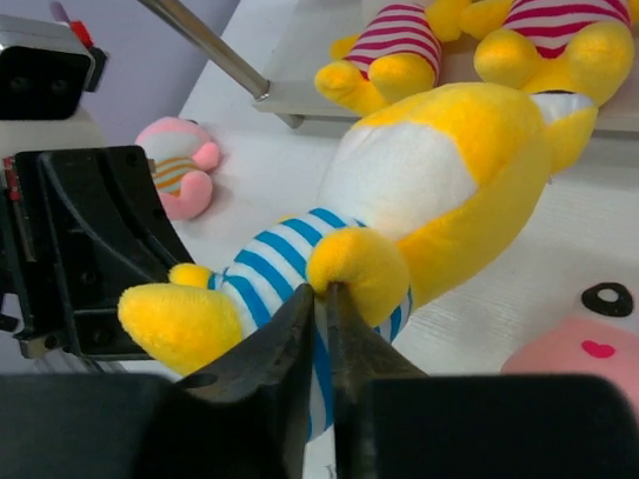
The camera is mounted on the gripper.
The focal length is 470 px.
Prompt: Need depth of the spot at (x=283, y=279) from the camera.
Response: 0.160 m

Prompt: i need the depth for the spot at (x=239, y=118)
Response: 0.694 m

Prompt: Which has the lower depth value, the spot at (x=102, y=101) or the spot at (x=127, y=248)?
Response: the spot at (x=127, y=248)

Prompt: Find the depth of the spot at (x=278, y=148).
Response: 0.610 m

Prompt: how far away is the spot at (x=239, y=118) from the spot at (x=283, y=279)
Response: 0.578 m

